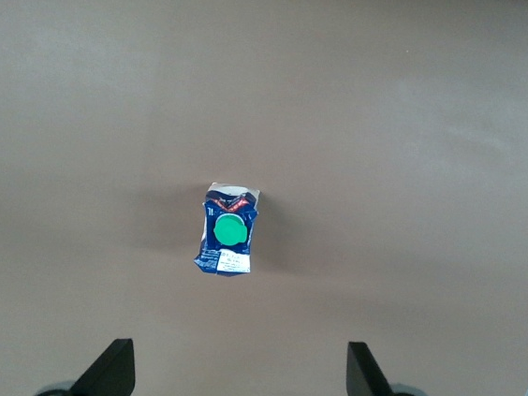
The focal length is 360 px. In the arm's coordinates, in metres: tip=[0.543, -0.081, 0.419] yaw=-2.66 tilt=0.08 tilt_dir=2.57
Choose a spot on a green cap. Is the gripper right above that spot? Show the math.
Green cap: at (229, 228)
Going straight down, the gripper lands at: (247, 236)
Offset right in the picture ≈ -0.018 m
Offset up in the picture ≈ 0.008 m
Picture right, in the arm's axes = (cos(yaw), sin(yaw)) = (cos(-2.66), sin(-2.66)) = (-0.886, -0.463)
Picture up, in the arm's axes = (-sin(yaw), cos(yaw)) = (0.463, -0.886)
Move = offset right · picture right + offset up · picture up = -0.018 · (-0.886, -0.463) + 0.008 · (0.463, -0.886) = (0.020, 0.001) m
Goal = tip + move = (0.543, -0.081) + (0.020, 0.001) = (0.563, -0.080) m
Length of the move = √(0.020² + 0.001²) = 0.02002 m
Lined up (within 0.02 m)? 0.02002 ≥ 0.02, so no
